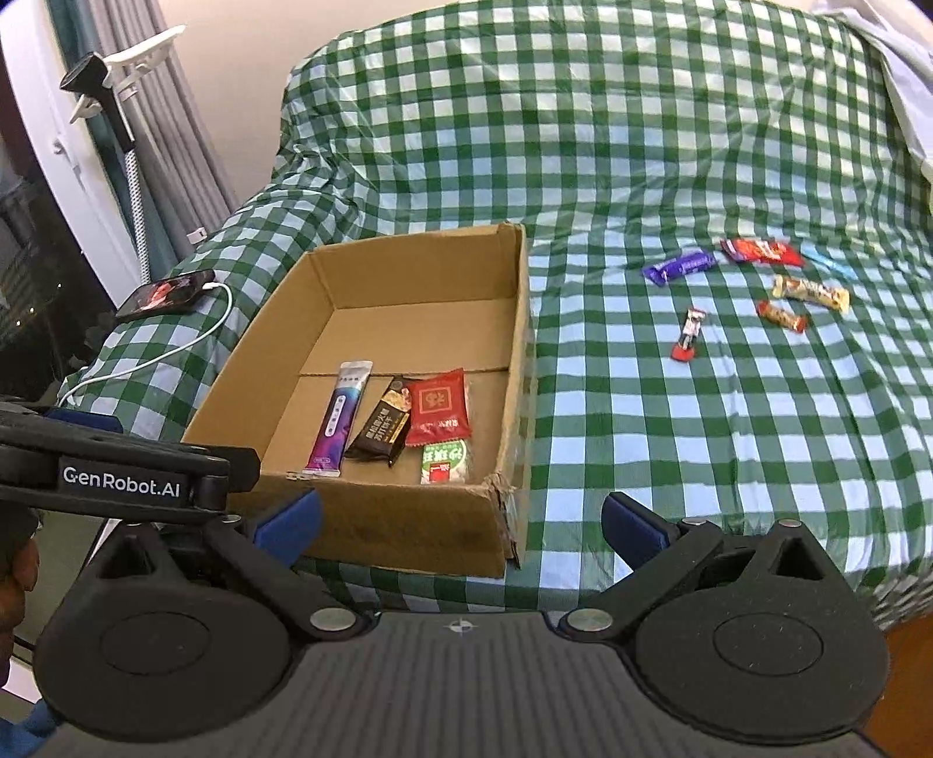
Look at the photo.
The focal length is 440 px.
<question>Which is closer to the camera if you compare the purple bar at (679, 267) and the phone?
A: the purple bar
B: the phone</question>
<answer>B</answer>
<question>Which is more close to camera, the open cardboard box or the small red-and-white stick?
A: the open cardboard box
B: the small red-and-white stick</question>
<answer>A</answer>
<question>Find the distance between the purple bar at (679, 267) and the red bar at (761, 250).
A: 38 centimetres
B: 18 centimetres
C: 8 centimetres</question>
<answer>B</answer>
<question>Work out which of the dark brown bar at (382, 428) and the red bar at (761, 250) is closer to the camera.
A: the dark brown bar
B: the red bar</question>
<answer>A</answer>
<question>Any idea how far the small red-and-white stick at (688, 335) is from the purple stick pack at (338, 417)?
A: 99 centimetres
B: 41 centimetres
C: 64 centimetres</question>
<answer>B</answer>
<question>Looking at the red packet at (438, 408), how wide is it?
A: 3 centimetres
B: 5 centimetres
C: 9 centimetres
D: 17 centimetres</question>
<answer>B</answer>
